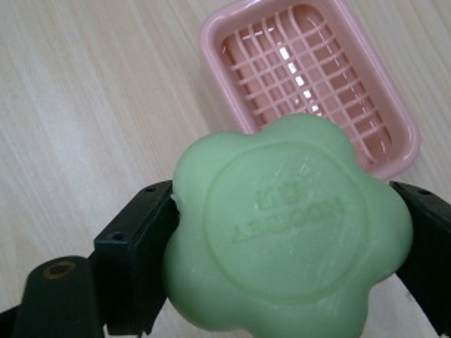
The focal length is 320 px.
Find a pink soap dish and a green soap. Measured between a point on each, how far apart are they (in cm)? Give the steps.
Pink soap dish: pixel (291, 58), depth ≈ 18.5 cm
Green soap: pixel (292, 235), depth ≈ 6.9 cm
Difference in the image plane ≈ 8.2 cm
Depth difference = 18.5 − 6.9 = 11.6 cm
Total distance = √(difference in the image plane² + depth difference²) = √(8.2² + 11.6²) = 14.2 cm
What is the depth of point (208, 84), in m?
0.199
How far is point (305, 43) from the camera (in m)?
0.186
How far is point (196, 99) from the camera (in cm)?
19.8
